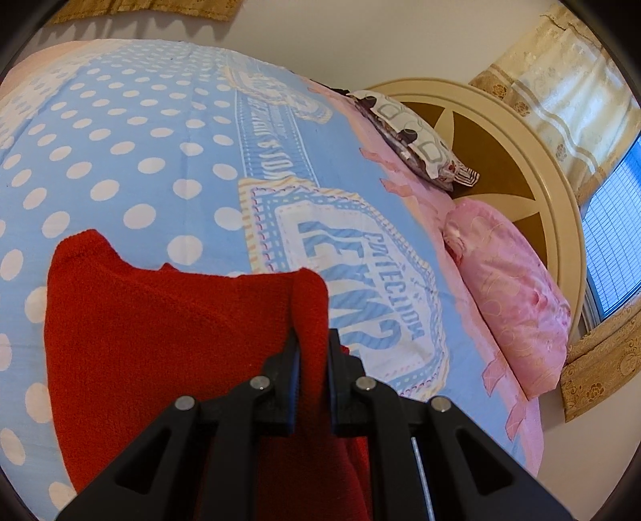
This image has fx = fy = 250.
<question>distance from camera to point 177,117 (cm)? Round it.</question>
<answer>Point 177,117 sits about 25 cm away.</answer>
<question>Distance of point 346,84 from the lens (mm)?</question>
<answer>Close to 1357 mm.</answer>
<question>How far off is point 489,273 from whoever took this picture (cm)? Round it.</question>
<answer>Close to 44 cm.</answer>
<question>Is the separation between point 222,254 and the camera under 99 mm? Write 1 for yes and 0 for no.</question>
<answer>0</answer>
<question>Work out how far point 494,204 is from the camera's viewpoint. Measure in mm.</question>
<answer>I'd say 756 mm.</answer>
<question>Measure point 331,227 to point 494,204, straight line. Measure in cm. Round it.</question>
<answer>Roughly 87 cm in a straight line.</answer>
